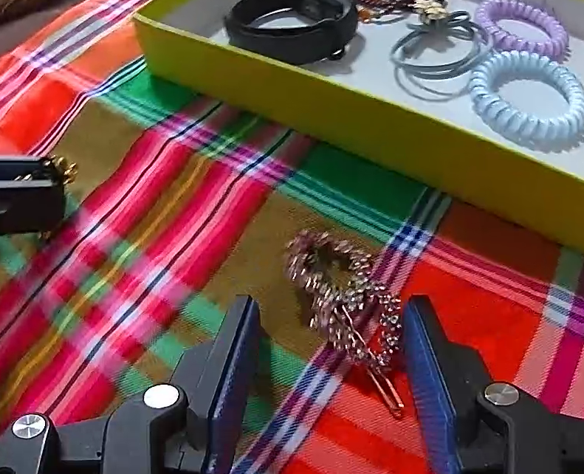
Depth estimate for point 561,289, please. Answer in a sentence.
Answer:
Along the camera's viewing axis, point 561,289 is 12.3 cm out.
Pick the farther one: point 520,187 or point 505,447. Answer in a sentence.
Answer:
Checking point 520,187 against point 505,447, the farther from the camera turns out to be point 520,187.
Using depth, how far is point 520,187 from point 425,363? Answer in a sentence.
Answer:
The Euclidean distance from point 520,187 to point 425,363 measures 6.4 cm.
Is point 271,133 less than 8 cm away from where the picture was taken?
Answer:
no
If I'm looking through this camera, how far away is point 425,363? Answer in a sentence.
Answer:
In this image, the depth of point 425,363 is roughly 9.3 cm.
